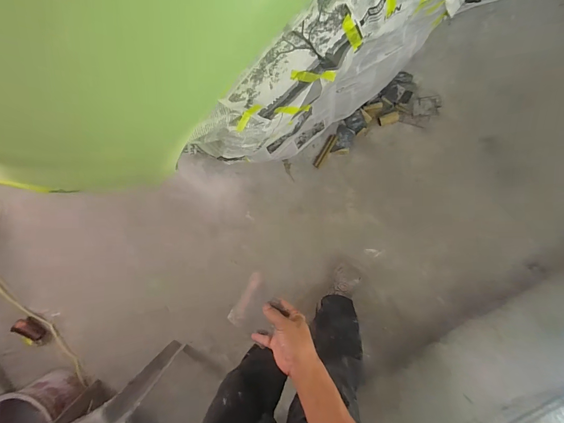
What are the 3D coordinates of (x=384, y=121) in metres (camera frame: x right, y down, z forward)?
(0.390, -0.341, 1.135)

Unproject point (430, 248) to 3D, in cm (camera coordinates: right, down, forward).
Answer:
(61.4, 15.2, 123.5)

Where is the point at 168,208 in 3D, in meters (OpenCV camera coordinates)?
(-0.477, -0.012, 1.256)

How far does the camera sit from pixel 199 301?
1321 millimetres

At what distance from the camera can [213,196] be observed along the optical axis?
1.23 m

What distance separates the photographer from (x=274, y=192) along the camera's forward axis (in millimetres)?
1207

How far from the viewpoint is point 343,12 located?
1.524 feet

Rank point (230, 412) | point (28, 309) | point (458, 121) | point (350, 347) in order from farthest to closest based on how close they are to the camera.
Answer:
point (28, 309)
point (458, 121)
point (350, 347)
point (230, 412)

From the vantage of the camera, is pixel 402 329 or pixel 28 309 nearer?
pixel 402 329

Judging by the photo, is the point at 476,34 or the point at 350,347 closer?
the point at 350,347

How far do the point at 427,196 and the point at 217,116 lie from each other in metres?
0.98

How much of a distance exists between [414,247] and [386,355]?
1.464ft

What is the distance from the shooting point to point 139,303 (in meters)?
1.36

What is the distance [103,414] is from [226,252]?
64.8 cm

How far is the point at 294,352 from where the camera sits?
489 millimetres

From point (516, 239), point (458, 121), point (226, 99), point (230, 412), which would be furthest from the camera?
point (458, 121)

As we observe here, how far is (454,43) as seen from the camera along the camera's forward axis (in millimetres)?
1095

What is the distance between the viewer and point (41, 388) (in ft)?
3.72

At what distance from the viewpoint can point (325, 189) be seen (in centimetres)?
120.2

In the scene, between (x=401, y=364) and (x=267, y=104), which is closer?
(x=267, y=104)

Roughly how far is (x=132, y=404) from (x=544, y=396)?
108.7 cm

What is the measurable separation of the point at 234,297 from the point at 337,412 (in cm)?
89.3

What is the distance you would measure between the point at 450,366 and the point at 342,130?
882mm
